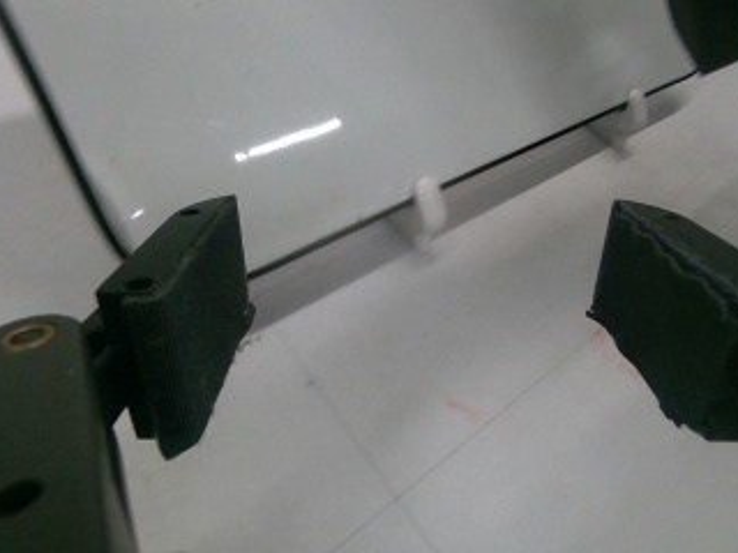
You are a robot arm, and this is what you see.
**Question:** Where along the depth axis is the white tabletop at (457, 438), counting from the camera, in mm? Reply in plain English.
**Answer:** The z-distance from the camera to the white tabletop at (457, 438) is 181 millimeters.

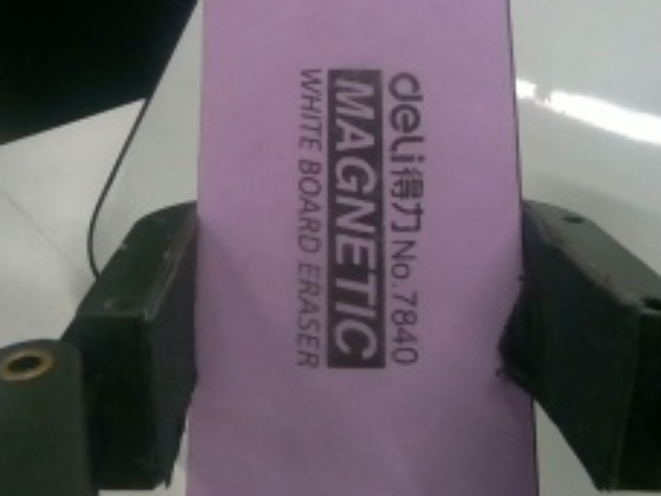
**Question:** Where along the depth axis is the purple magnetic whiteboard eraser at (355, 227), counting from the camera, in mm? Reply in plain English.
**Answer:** The z-distance from the camera to the purple magnetic whiteboard eraser at (355, 227) is 89 millimeters.

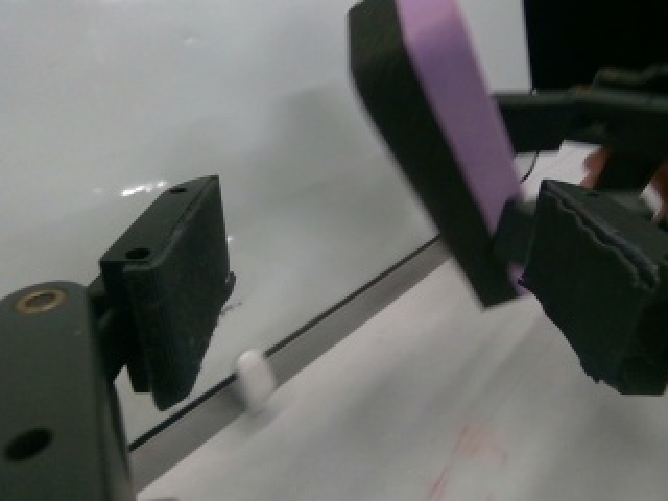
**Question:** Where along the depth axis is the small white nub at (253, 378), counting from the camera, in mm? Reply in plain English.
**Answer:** The z-distance from the camera to the small white nub at (253, 378) is 183 millimeters.

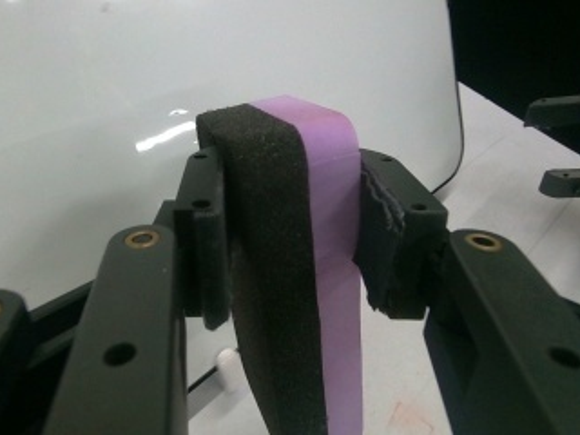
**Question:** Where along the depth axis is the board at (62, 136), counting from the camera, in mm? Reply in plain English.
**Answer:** The z-distance from the camera to the board at (62, 136) is 142 millimeters.

